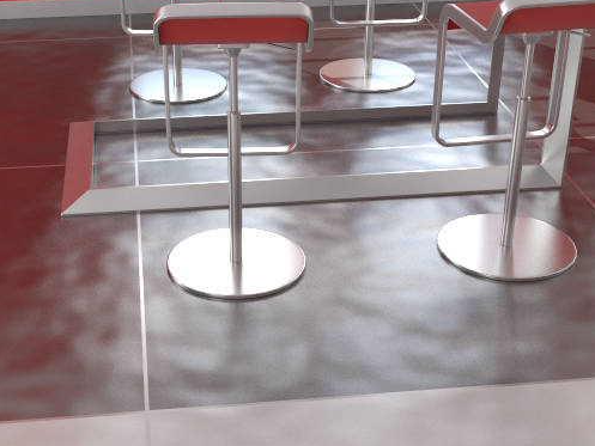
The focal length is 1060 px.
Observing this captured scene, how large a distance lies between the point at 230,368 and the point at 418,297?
0.63 meters

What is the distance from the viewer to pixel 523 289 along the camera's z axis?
307cm

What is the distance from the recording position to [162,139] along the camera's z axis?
4029 millimetres

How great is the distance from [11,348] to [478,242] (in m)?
1.44

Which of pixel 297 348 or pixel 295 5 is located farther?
pixel 297 348

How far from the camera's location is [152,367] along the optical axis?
2701 millimetres

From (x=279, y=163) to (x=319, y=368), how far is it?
1283mm

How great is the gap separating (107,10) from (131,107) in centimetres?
134

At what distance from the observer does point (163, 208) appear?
11.4 feet

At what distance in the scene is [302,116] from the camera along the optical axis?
13.7 feet

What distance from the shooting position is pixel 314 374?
2.69 metres

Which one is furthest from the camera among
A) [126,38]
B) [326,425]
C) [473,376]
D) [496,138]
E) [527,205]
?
[126,38]

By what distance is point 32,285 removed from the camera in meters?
3.06

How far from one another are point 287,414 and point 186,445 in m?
0.26

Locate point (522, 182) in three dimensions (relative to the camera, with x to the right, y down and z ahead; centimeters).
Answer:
(77, -14, 367)

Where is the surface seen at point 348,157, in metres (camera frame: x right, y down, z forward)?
(0.19, -0.24, 3.90)

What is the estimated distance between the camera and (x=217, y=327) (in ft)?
9.43

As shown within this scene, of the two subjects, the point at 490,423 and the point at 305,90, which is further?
the point at 305,90

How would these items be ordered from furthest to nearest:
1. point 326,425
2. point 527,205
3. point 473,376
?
1. point 527,205
2. point 473,376
3. point 326,425

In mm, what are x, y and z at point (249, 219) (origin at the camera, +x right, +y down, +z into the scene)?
(-156, -12, 3445)

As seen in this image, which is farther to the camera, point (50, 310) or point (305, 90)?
point (305, 90)

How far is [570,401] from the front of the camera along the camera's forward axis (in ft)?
8.56

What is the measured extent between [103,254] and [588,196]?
1.63m
